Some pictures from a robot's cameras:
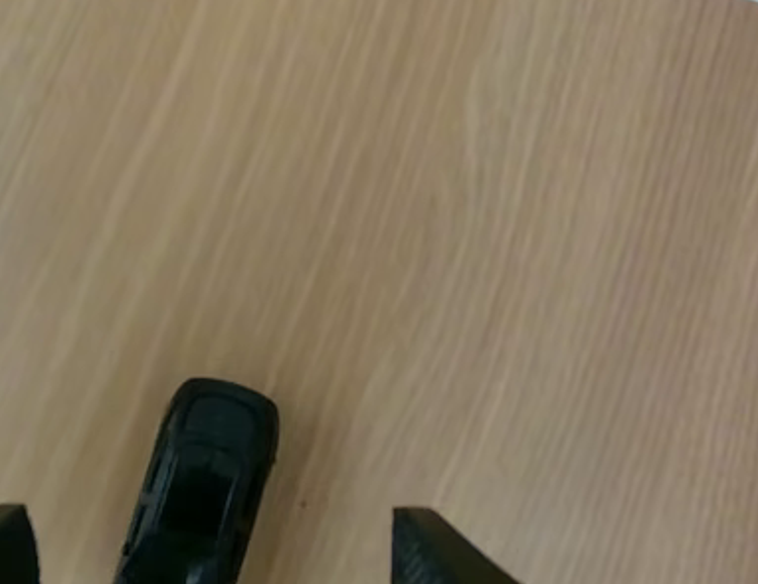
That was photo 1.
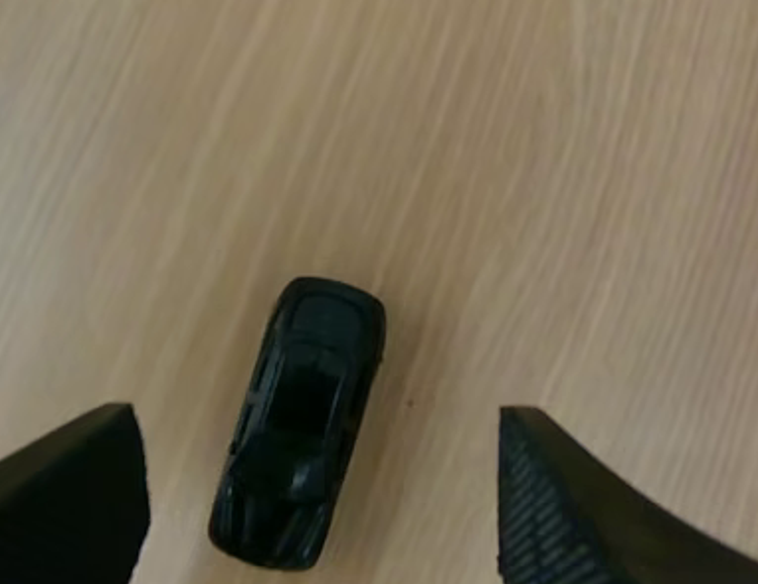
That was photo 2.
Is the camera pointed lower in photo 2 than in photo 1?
yes
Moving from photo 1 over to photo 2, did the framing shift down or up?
down
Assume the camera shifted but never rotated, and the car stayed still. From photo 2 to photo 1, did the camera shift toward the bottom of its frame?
no
